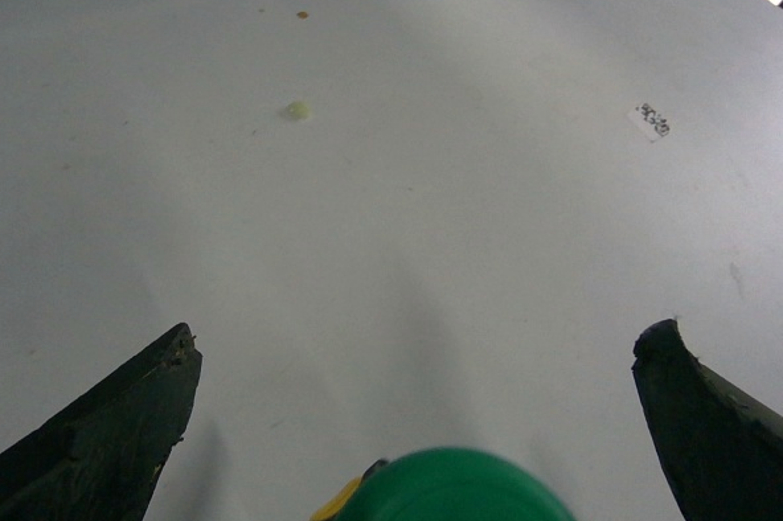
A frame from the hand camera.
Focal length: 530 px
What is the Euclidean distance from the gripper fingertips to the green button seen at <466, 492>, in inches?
1.3

